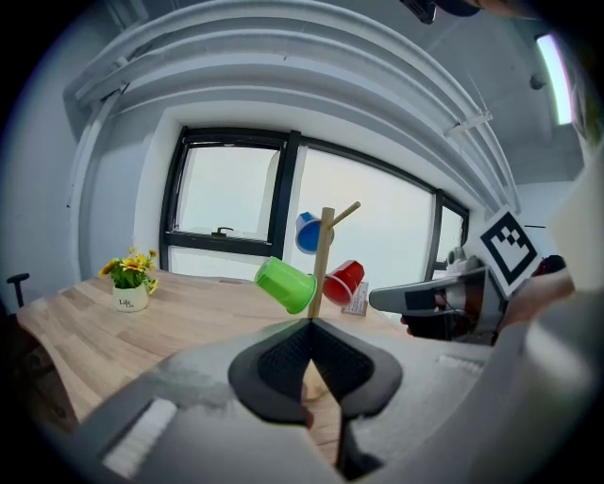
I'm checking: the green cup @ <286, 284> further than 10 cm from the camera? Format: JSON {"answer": true}
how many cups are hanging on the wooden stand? Three cups
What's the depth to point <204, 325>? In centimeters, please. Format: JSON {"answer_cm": 32.9}
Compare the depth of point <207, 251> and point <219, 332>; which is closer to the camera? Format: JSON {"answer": "point <219, 332>"}
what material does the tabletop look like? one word Wood
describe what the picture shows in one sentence A fisheye view past dark gripper jaws shows colored cups hanging on a wooden rack on a table, with a pot of yellow flowers to the left, another gripper-like device with a black-and-white marker to the right, and windows behind.
